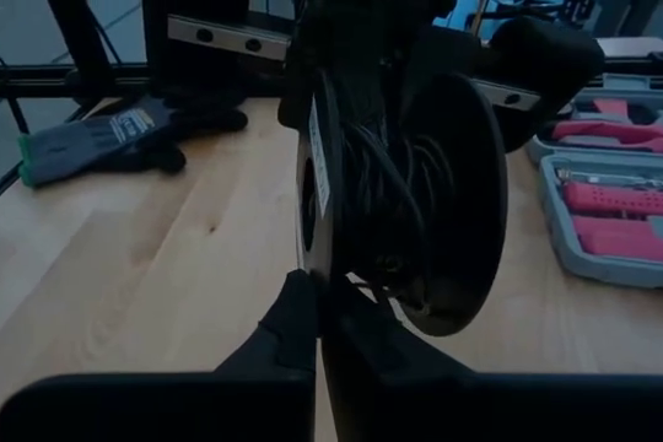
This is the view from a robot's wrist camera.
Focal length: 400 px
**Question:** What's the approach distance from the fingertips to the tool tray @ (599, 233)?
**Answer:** about 154 millimeters

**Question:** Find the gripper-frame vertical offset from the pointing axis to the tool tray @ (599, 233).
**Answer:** 47 millimeters down

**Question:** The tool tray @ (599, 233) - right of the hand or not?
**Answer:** yes

